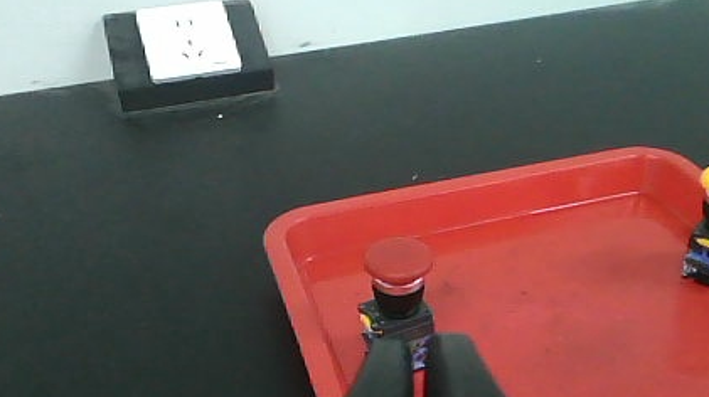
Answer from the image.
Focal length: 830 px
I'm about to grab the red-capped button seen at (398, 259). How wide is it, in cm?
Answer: About 3.7 cm across.
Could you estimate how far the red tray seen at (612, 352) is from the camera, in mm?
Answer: The depth is 503 mm.
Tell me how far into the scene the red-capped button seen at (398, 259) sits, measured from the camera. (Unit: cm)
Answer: Approximately 45.5 cm.
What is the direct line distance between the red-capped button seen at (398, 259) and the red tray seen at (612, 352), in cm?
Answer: Roughly 14.8 cm.
